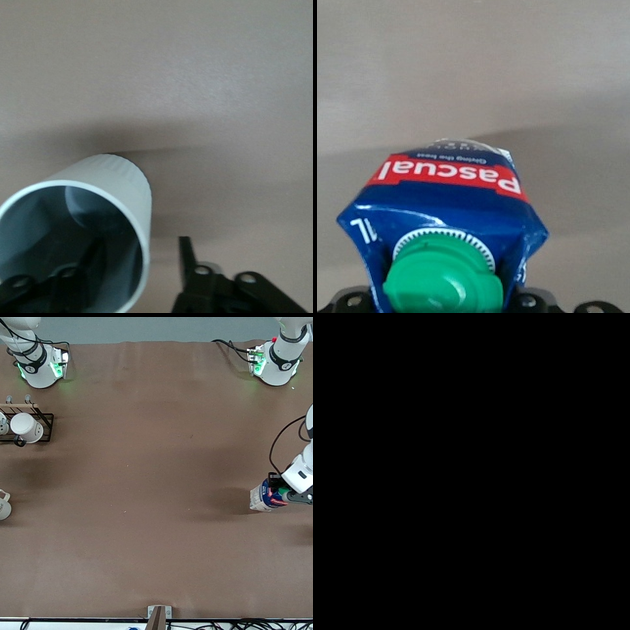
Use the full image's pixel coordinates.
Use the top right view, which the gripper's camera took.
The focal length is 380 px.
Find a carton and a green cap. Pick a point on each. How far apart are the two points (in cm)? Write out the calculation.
Carton: at (440, 216), depth ≈ 11.3 cm
Green cap: at (444, 284), depth ≈ 10.6 cm
Difference across the image ≈ 1.8 cm
Depth difference = 11.3 - 10.6 = 0.7 cm
Straight-line distance = sqrt(difference across the image^2 + depth difference^2) = sqrt(1.8^2 + 0.7^2) = 1.9 cm
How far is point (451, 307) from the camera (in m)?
0.108
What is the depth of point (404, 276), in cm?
10.8
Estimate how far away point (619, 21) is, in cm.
33.9
